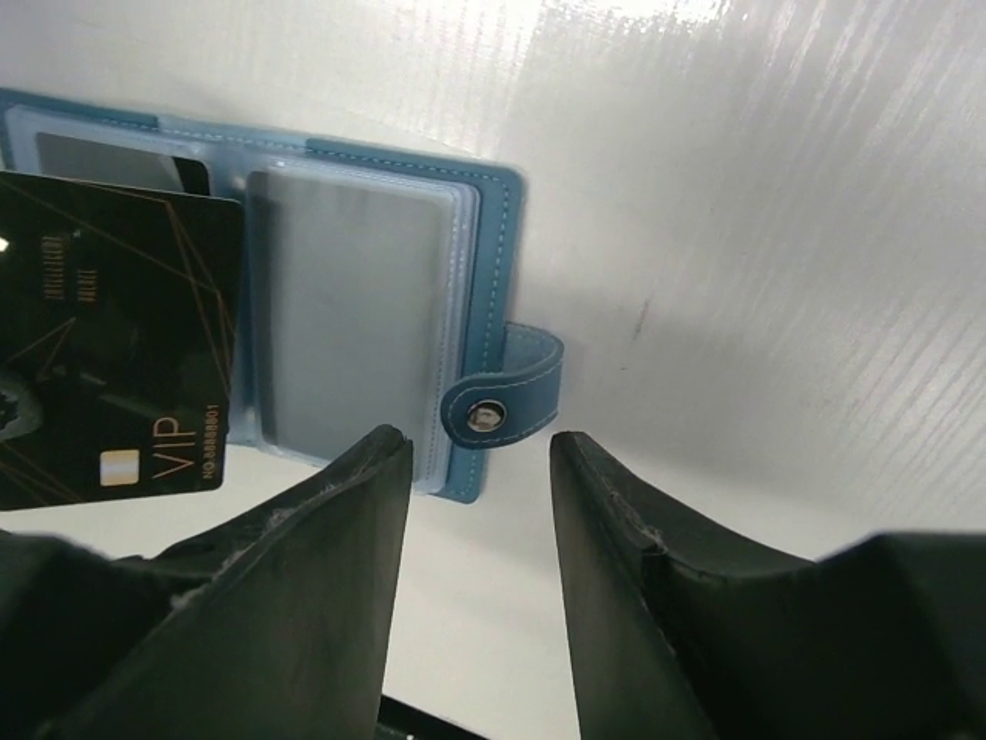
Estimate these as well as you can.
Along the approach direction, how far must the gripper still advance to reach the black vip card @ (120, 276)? 0.030 m.
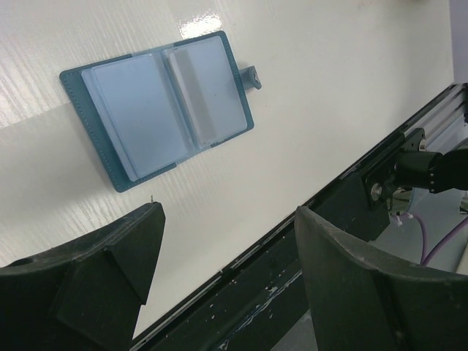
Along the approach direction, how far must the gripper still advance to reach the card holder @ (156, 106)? 0.124 m.
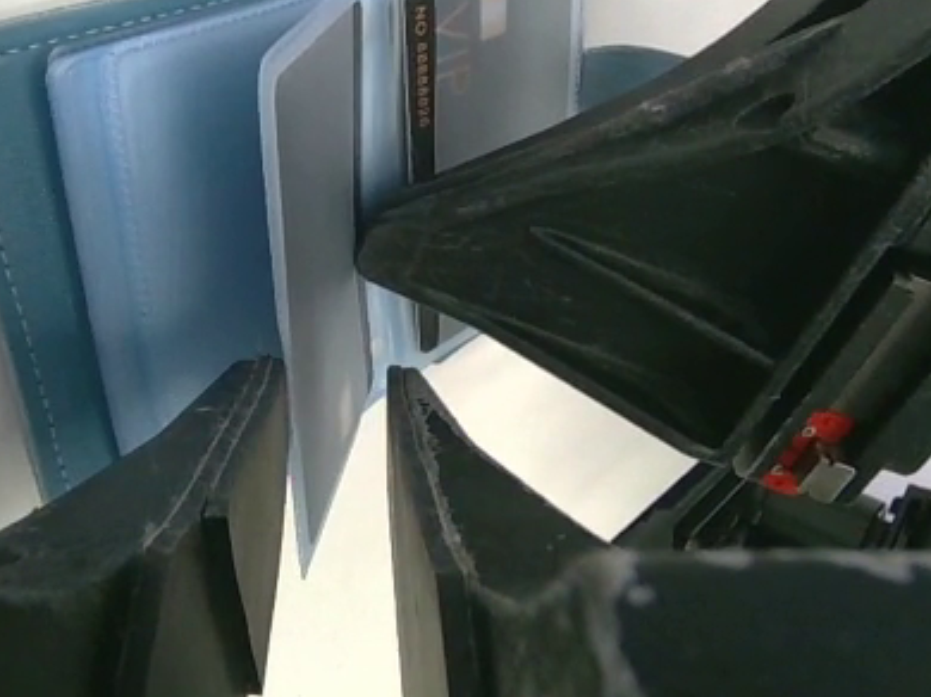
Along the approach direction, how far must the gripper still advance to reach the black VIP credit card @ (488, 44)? 0.081 m.
